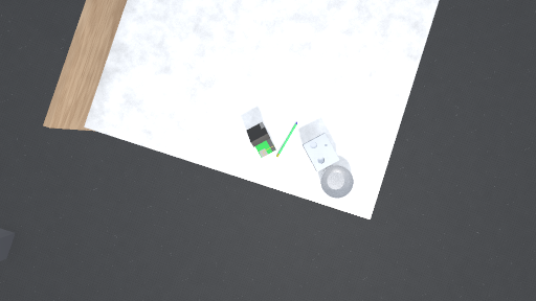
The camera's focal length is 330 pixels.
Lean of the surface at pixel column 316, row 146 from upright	85°
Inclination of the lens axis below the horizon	87°
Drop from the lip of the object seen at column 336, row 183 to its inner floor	2.9cm
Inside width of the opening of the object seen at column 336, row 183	10.3cm
